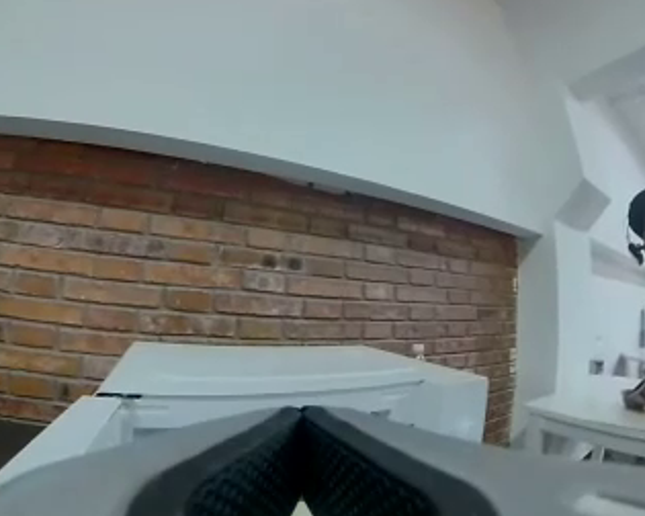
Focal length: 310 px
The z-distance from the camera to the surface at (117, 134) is 57 centimetres.
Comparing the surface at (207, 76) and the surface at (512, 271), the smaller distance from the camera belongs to the surface at (207, 76).
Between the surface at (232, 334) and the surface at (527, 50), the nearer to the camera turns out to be the surface at (232, 334).
